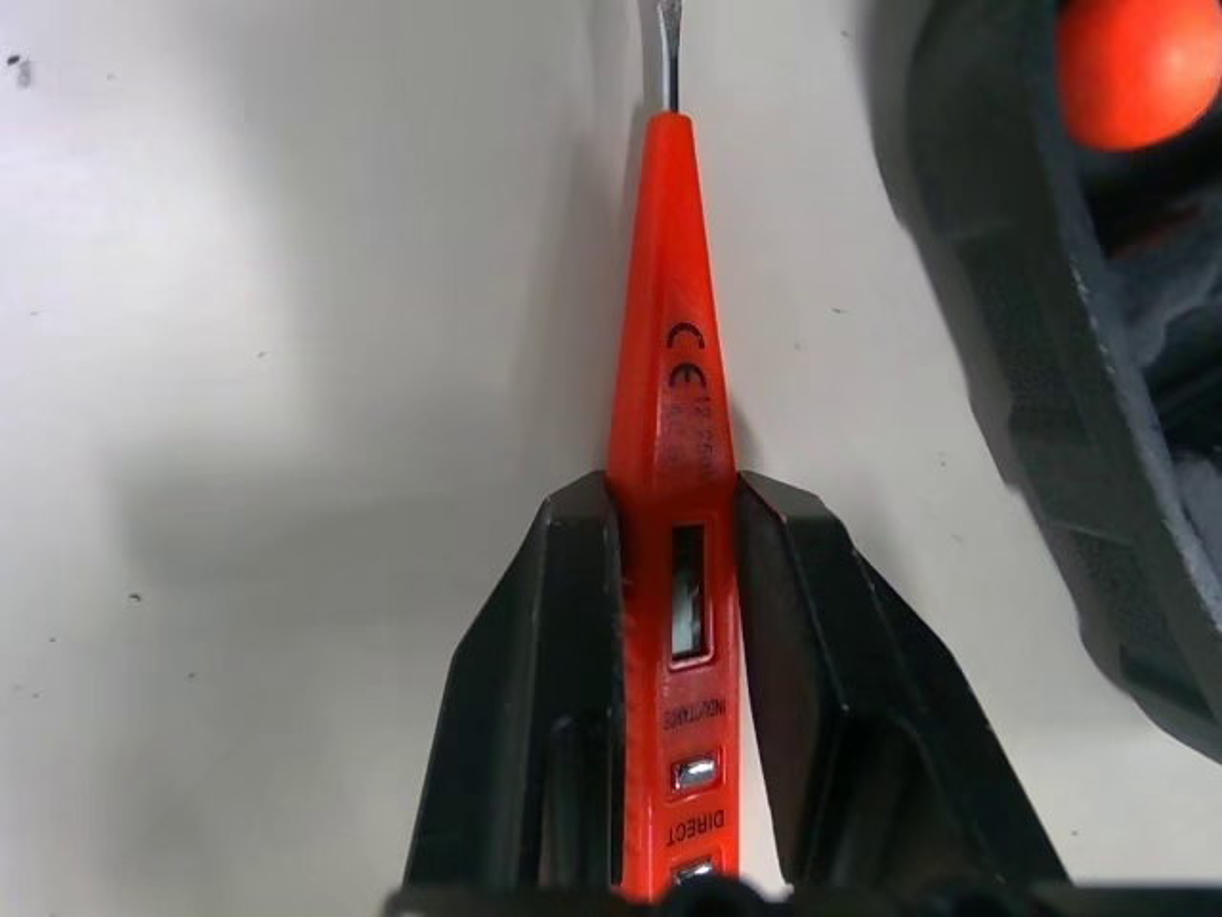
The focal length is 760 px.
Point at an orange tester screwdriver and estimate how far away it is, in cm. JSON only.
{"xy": [673, 476], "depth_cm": 9.3}
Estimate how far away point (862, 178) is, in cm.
11.0
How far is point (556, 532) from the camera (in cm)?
7.8
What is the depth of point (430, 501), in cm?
10.8
